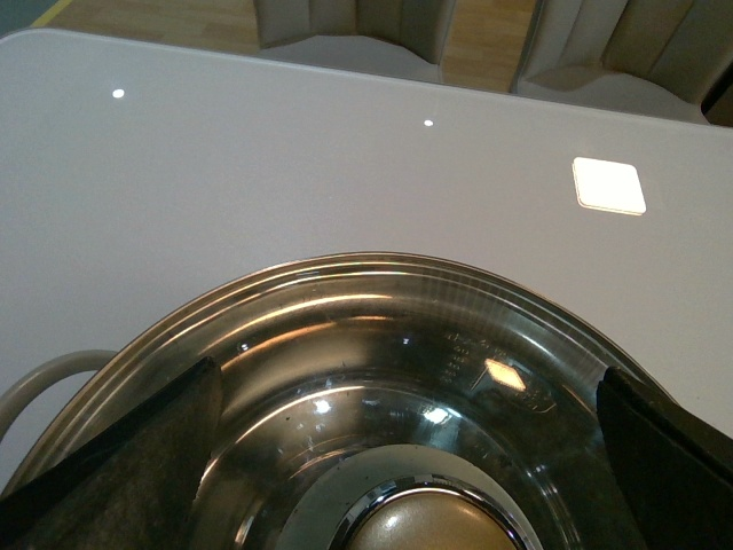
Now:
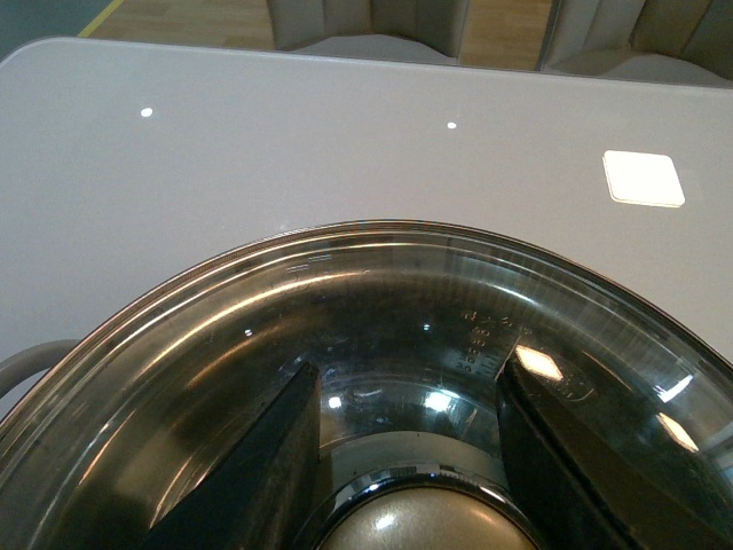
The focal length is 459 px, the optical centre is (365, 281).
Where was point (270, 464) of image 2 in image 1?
on the gripper
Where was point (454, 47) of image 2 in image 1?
[436, 54]
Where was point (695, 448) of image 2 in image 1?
hidden
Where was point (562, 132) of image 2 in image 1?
[533, 153]
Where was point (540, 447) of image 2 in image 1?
on the gripper
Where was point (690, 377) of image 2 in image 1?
hidden
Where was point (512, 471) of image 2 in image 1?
on the gripper
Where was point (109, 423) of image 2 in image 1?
hidden
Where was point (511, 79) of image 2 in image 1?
[488, 98]
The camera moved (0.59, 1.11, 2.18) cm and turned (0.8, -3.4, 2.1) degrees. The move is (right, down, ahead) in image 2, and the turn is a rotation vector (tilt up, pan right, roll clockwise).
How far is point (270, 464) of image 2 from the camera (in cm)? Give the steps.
Same point in image 1: it moves with the camera, so can't triangulate
Depth ≈ 6.8 cm
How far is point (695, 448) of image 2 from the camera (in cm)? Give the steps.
Same point in image 1: hidden, so can't triangulate
Depth ≈ 14.7 cm
